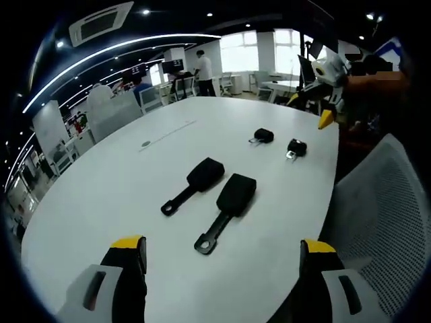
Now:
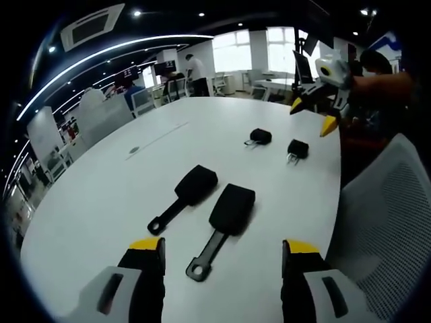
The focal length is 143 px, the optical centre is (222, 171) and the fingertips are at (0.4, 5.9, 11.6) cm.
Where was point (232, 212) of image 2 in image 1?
[236, 196]
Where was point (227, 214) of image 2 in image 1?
[232, 199]
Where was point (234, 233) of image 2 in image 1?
[238, 214]
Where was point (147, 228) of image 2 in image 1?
[161, 210]
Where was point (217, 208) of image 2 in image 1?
[223, 194]
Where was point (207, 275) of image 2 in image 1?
[212, 249]
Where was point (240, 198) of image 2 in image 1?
[243, 185]
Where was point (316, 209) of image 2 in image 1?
[310, 200]
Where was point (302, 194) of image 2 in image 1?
[298, 186]
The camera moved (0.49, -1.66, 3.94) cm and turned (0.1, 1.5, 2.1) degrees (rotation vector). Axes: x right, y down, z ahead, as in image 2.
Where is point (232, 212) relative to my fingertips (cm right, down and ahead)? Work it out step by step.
Same point in image 1: (236, 196)
Lens distortion: too large to triangulate
Depth by eye ≈ 19.3 cm
Right of the camera ≈ 1.5 cm
Down from the camera ≈ 5.7 cm
Offset = (right, down, depth) - fingertips = (1.5, 5.7, 19.3) - (0.4, 5.9, 11.6) = (1.1, -0.2, 7.7) cm
Between the fingers? no
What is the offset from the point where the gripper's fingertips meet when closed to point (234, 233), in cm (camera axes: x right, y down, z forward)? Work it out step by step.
Same point in image 1: (238, 214)
Lens distortion: too large to triangulate
Depth by eye ≈ 18.6 cm
Right of the camera ≈ 1.7 cm
Down from the camera ≈ 8.6 cm
Offset = (right, down, depth) - fingertips = (1.7, 8.6, 18.6) - (0.4, 5.9, 11.6) = (1.3, 2.7, 7.0) cm
Between the fingers? no
